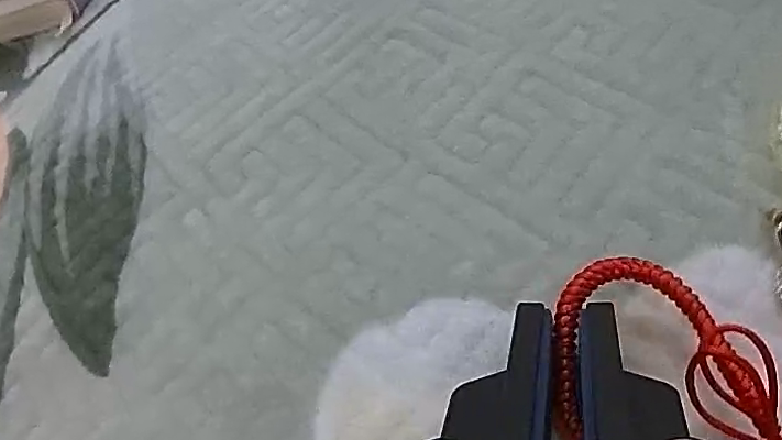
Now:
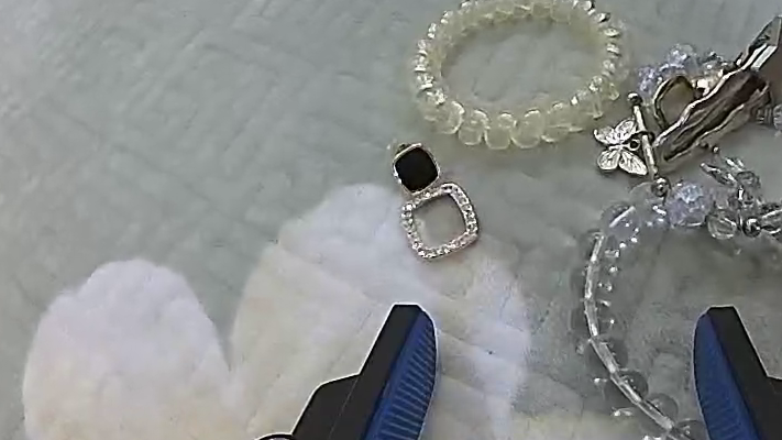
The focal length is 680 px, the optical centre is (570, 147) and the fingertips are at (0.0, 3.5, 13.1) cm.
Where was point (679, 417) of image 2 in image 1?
out of view
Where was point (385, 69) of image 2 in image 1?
[736, 126]
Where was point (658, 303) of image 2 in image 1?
out of view
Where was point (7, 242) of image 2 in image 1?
[282, 255]
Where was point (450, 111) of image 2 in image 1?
out of view
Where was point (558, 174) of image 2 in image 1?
out of view
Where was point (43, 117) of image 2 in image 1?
[318, 117]
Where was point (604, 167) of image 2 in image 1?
out of view
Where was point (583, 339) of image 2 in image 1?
out of view
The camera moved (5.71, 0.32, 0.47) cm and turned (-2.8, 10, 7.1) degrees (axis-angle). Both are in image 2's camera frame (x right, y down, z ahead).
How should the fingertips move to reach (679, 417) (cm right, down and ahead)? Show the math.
Match in image 1: out of view, so can't triangulate
Estimated depth ≈ 11.4 cm
Right of the camera ≈ 1.9 cm
Down from the camera ≈ 4.8 cm
From the fingertips = (right, down, depth) - fingertips = (1.9, 4.8, 11.4) - (0.0, 3.5, 13.1) = (1.9, 1.3, -1.7) cm
If I closed now, would that point be between the fingertips? yes
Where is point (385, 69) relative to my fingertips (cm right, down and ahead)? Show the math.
Match in image 1: (736, 126)
Lens distortion: small
Corrected for the turn = (736, 126) rotated by (2.8, -10, -7.1) degrees = (609, 81)
Shift in x = 609 - 385 = 224 px
Pixels from centre = 609 - 570 = 39 px
Depth = (focal length · move right - pixels from centre · move ahead) / shift = (680 · 5.71 - 39 · 0.47) / 224 = (3882.8 - 18.33) / 224 = 3864.47 / 224 = 17.3 cm
Right of the camera = (x - centre x) · depth / focal length = (385 - 570) · 17.3 / 680 = -4.7 cm
Down from the camera = (y - centre y) · depth / focal length = (69 - 147) · 17.3 / 680 = -2.0 cm
From the fingertips = (right, down, depth) - fingertips = (-4.7, -2.0, 17.3) - (0.0, 3.5, 13.1) = (-4.7, -5.5, 4.2) cm
If I closed now, would that point be between the fingertips? no
